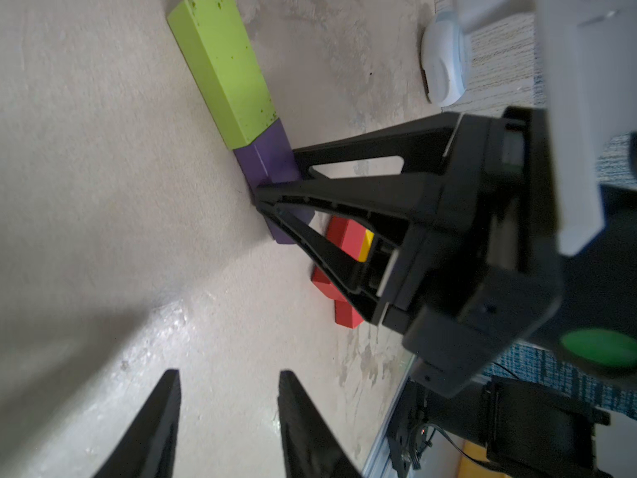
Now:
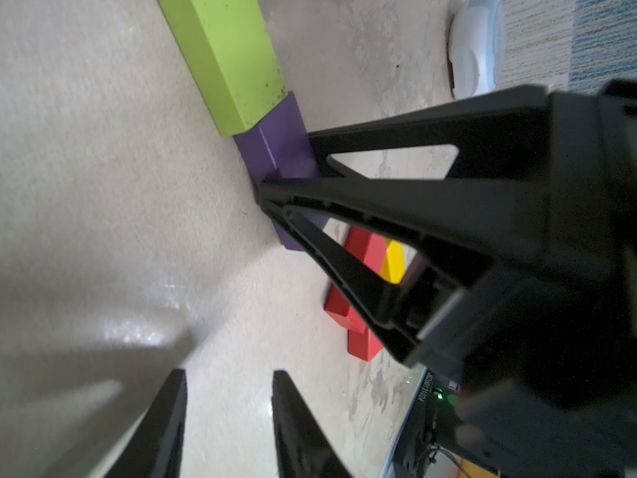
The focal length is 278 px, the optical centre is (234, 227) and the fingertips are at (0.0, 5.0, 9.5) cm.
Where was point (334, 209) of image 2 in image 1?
[312, 203]
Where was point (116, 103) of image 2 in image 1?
[141, 102]
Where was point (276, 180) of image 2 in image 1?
[267, 184]
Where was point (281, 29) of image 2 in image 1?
[264, 46]
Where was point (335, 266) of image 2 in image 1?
[317, 251]
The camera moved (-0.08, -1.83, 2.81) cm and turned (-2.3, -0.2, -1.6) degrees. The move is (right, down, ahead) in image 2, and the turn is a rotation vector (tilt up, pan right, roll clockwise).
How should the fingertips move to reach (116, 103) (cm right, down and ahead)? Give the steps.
In image 1: (141, 102)
Lens distortion: small
Without the rotation = (141, 102) rotated by (2.3, 0.2, 1.6) degrees = (144, 86)
Shift in x = 144 - 116 = 28 px
Pixels from centre = 144 - 234 = -90 px
Depth = (focal length × move right - pixels from centre × move ahead) / shift = (278 × (-0.08) - (-90) × 2.81) / 28 = (-22.24 - (-252.9)) / 28 = 230.66 / 28 = 8.2 cm
Right of the camera ≈ -3.5 cm
Down from the camera ≈ -3.4 cm
From the fingertips = (right, down, depth) - fingertips = (-3.5, -3.4, 8.2) - (0.0, 5.0, 9.5) = (-3.5, -8.4, -1.3) cm
Between the fingers? no
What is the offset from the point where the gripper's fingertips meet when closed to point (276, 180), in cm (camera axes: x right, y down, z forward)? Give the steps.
In image 1: (267, 184)
Lens distortion: small, but non-square pixels can throw off triangulation
Depth ≈ 11.2 cm
Right of the camera = (x - centre x) × depth / focal length = (276 - 234) × 11.2 / 278 = 1.7 cm
Down from the camera = (y - centre y) × depth / focal length = (180 - 227) × 11.2 / 278 = -1.9 cm
From the fingertips = (right, down, depth) - fingertips = (1.7, -1.9, 11.2) - (0.0, 5.0, 9.5) = (1.7, -6.9, 1.7) cm
Between the fingers? no
